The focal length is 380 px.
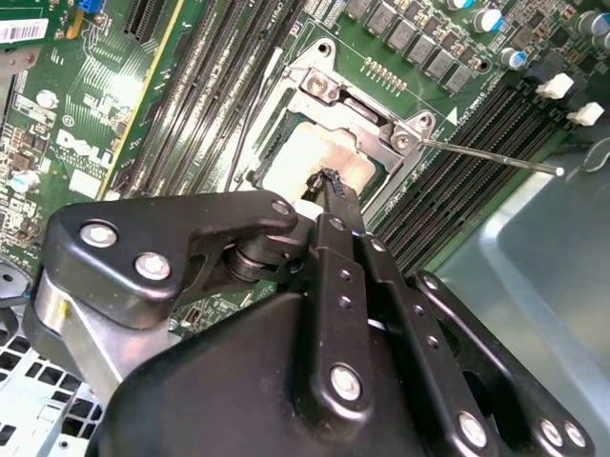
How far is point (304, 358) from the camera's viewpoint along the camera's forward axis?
0.070 metres

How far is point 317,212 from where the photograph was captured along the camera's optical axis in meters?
0.142

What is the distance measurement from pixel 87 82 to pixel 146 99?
0.045 meters

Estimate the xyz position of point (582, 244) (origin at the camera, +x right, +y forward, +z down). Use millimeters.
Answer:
(114, 153, 8)

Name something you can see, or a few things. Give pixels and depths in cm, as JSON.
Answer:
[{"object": "cpu", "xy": [305, 152], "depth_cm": 17.4}]

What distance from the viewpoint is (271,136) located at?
174mm

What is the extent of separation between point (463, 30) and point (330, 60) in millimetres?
56

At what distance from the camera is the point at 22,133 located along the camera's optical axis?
17.5 centimetres

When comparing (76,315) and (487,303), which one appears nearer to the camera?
(76,315)

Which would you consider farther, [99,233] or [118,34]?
[118,34]

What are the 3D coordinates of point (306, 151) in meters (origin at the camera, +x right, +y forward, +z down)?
(0.001, 0.174, -0.034)

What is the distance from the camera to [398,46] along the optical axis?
0.152 m

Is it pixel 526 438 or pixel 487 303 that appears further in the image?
pixel 487 303

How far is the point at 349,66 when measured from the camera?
0.533 feet

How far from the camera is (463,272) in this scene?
200 mm

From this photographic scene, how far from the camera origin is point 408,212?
0.197 m

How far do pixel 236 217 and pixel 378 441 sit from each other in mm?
62

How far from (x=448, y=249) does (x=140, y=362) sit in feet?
0.593
